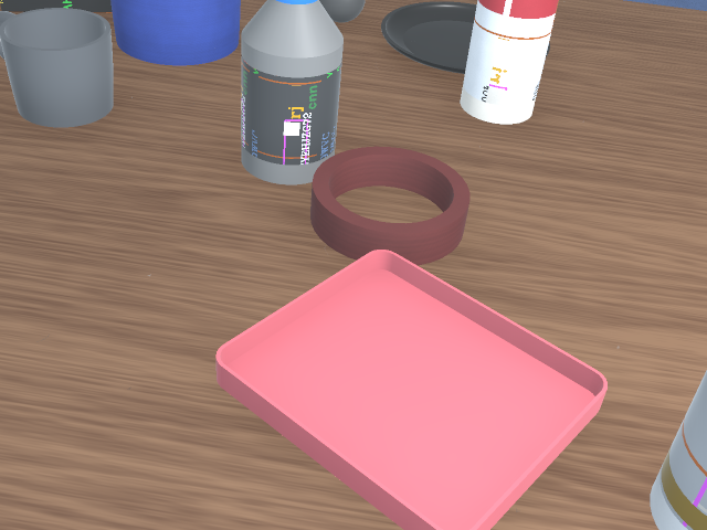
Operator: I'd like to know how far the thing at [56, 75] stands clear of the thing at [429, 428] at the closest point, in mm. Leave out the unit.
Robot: 239
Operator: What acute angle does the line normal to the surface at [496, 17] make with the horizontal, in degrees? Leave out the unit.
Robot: 0
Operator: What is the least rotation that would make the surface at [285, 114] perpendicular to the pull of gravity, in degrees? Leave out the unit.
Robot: 90
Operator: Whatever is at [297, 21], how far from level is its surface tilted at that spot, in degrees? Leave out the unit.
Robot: 54
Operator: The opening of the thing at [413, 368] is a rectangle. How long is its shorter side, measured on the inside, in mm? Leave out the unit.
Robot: 126
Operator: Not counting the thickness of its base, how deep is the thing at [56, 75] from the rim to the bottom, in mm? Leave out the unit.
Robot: 54
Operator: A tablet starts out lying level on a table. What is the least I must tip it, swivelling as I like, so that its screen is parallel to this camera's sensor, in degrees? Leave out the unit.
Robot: 52
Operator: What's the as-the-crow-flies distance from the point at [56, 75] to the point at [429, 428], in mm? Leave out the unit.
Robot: 346
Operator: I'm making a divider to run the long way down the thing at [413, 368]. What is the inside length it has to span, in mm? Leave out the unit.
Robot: 145
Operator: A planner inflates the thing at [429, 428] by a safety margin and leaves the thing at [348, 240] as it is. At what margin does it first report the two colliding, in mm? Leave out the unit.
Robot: 4
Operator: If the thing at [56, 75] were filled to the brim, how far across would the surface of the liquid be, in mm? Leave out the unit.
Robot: 65
